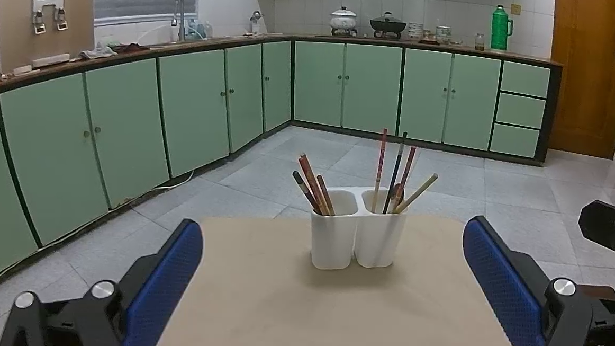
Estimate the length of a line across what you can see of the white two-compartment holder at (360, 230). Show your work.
Actual size: about 14.1 cm
Edges: (311, 228), (402, 228)
Size in pixels = 402 - 311 = 91 px
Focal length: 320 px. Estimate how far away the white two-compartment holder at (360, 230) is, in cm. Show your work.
Depth = focal length * actual size / size in pixels = 320 * 14.1 / 91 = 49.6 cm
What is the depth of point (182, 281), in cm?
9.3
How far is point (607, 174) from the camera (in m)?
1.903
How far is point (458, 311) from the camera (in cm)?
40.4
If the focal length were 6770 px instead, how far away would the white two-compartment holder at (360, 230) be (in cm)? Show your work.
Depth = focal length * actual size / size in pixels = 6770 * 14.1 / 91 = 1049.0 cm
